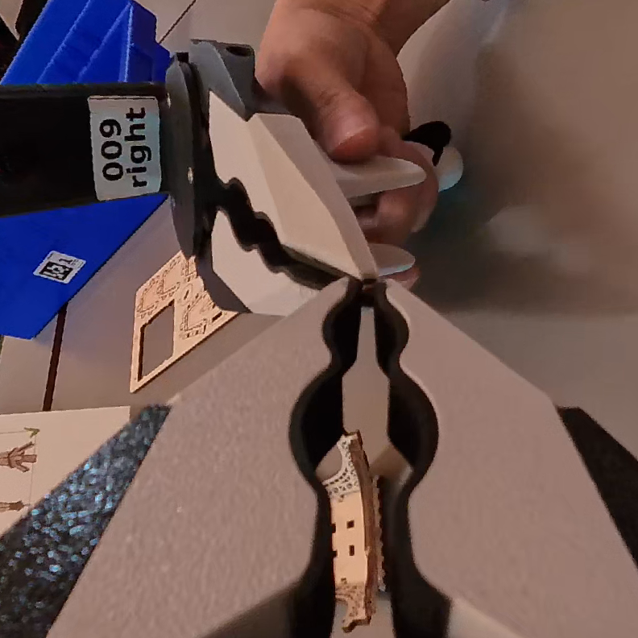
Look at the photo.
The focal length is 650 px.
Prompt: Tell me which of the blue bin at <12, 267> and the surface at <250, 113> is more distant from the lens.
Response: The blue bin at <12, 267> is more distant.

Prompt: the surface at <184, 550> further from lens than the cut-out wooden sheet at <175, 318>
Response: No

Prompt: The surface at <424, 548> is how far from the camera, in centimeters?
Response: About 7.3 centimeters from the camera.

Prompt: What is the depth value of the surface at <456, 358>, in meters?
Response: I'd say 0.106 meters.

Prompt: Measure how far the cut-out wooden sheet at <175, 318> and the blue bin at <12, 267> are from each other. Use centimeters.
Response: 21.4 centimeters or so.

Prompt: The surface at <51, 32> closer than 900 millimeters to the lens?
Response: Yes

